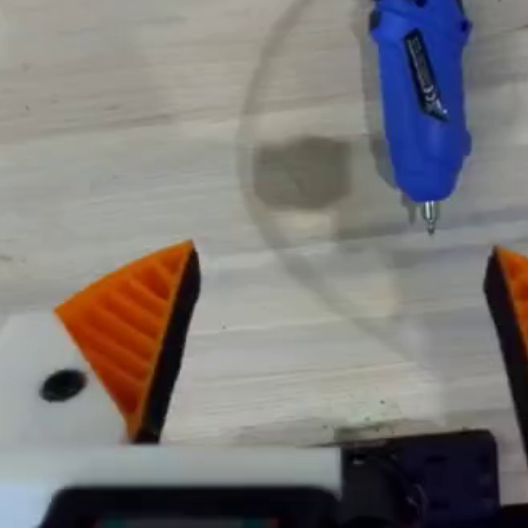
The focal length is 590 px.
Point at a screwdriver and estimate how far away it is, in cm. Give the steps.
Position in the image: (419, 20)
Edges: (382, 94), (463, 83)
Span in the image = sqrt((463 - 382)^2 + (94 - 83)^2) = 82 px
Actual span ≈ 4.5 cm
Distance = focal length * actual span / span in the image = 590 * 4.5 / 82 = 32.4 cm
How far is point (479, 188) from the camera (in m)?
0.38
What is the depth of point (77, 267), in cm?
39.4
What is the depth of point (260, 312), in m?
0.40
